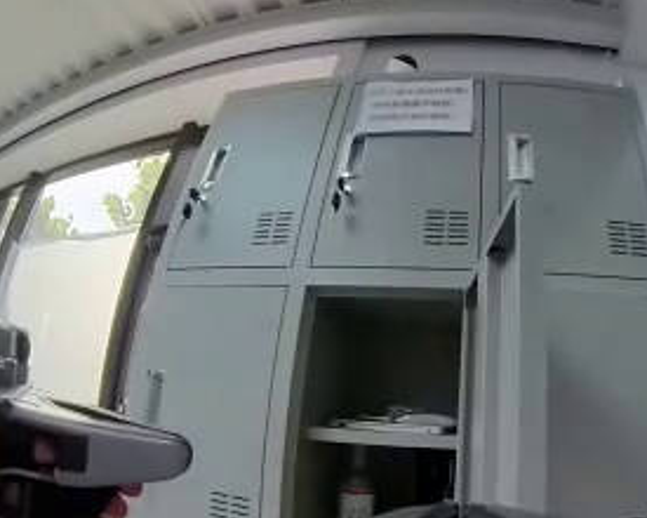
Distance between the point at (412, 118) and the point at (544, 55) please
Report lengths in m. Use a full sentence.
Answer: Going straight from the point at (412, 118) to the point at (544, 55) covers 1.108 meters.
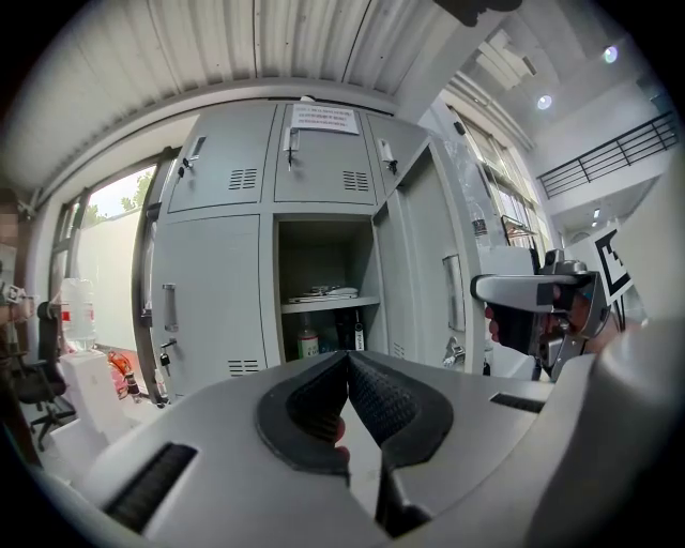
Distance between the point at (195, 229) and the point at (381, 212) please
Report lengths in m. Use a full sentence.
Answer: Going straight from the point at (195, 229) to the point at (381, 212) covers 0.436 meters.
